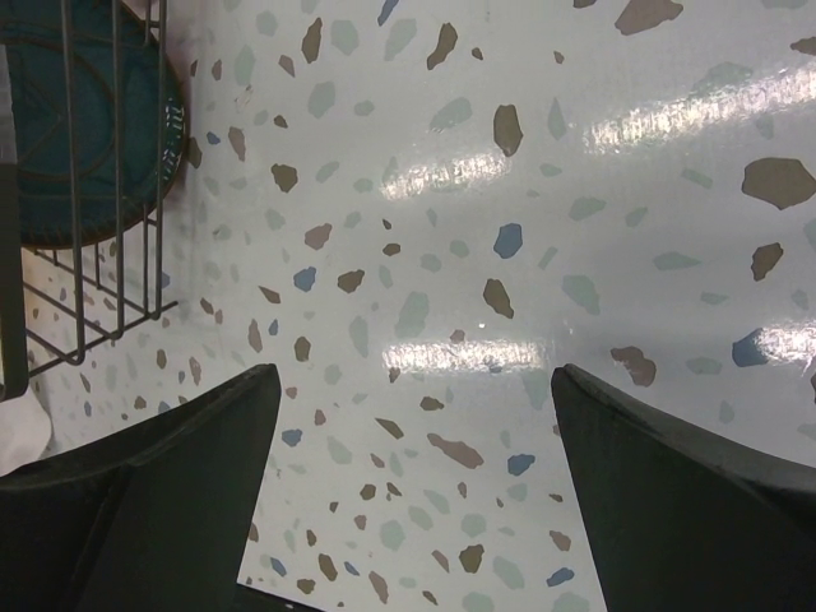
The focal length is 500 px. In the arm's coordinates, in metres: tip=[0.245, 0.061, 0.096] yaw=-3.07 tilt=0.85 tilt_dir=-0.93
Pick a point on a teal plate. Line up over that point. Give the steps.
Teal plate: pixel (32, 24)
Spot straight below the gripper: (517, 323)
Offset right in the image ~ -0.212 m
Offset up in the image ~ 0.135 m
Image right, in the arm's axes = (cos(yaw), sin(yaw)) = (cos(-3.07), sin(-3.07)) = (-0.997, -0.072)
Image up, in the arm's axes = (-sin(yaw), cos(yaw)) = (0.072, -0.997)
Move = offset right * image right + offset up * image up = -0.212 * (-0.997, -0.072) + 0.135 * (0.072, -0.997) = (0.221, -0.119) m
Target = tip + move = (0.245, 0.061) + (0.221, -0.119) = (0.466, -0.058) m
Length of the move = sqrt(0.221**2 + (-0.119)**2) = 0.251 m
Lined up before the move (within 0.02 m)? 0.251 >= 0.02, so no
